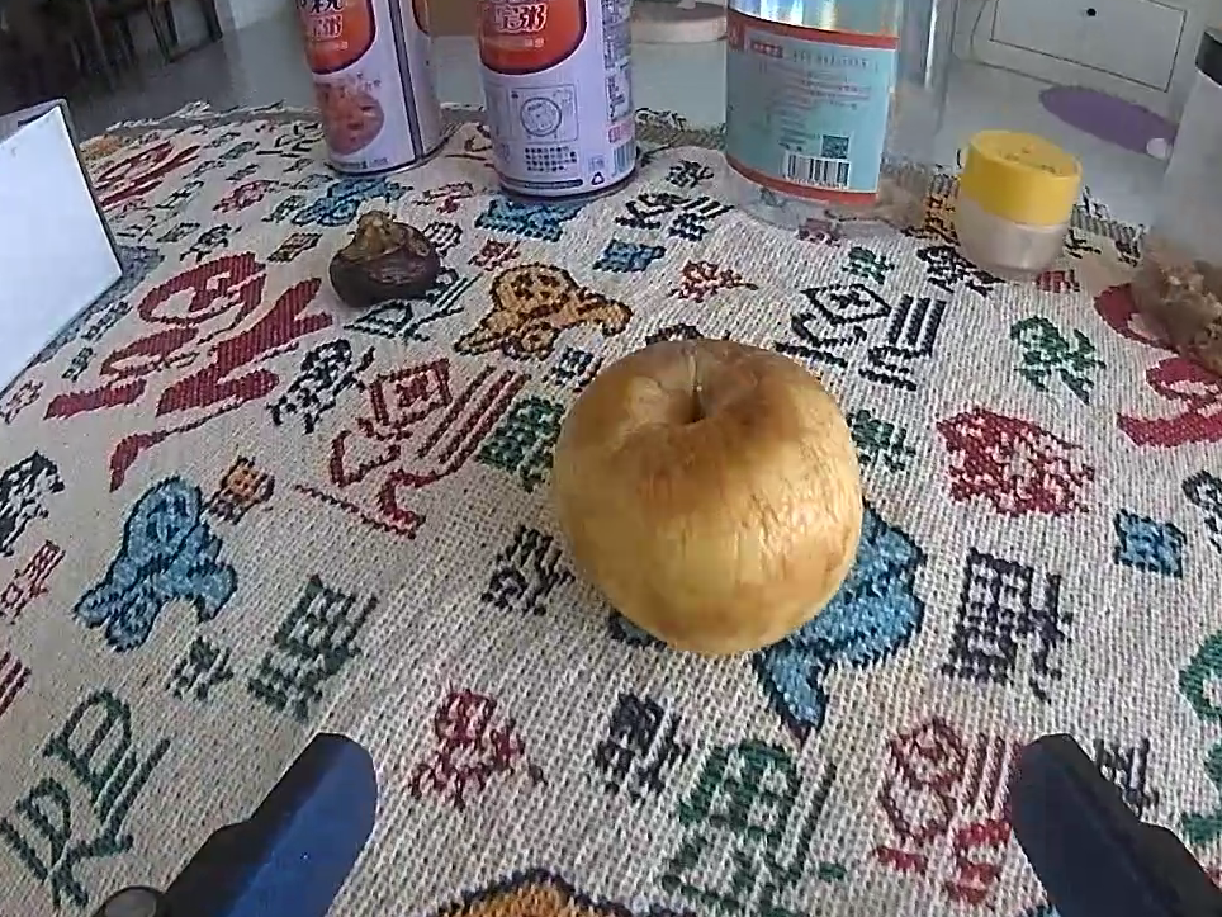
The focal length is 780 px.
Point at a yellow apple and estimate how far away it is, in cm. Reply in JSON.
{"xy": [709, 497], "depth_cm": 13.9}
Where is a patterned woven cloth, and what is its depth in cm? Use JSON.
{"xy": [931, 535], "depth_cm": 19.2}
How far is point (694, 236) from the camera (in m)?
0.287
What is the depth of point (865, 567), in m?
0.186
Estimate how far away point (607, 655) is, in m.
0.172
